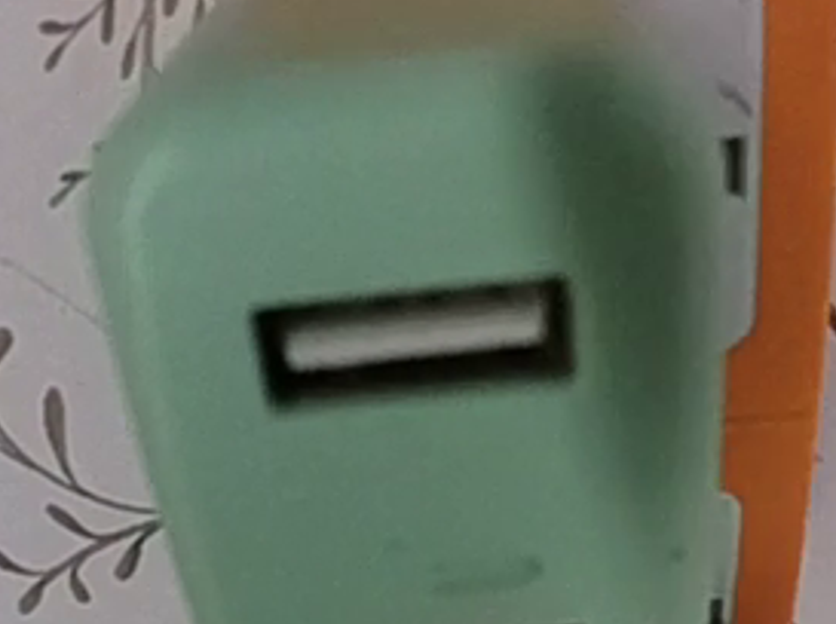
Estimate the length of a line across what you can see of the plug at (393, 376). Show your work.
True span ≈ 2.5 cm
Edge pixels: (125, 398), (724, 349)
Span in the image = √((724 − 125)² + (398 − 349)²) = 601 px
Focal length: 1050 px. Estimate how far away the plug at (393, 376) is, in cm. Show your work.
Depth = focal length × true span / span in the image = 1050 × 2.5 / 601 = 4.4 cm
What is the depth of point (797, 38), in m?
0.081
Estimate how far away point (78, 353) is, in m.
0.120
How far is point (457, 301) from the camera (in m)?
0.040
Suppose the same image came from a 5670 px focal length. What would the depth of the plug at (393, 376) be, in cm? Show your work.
Depth = focal length × true span / span in the image = 5670 × 2.5 / 601 = 23.6 cm
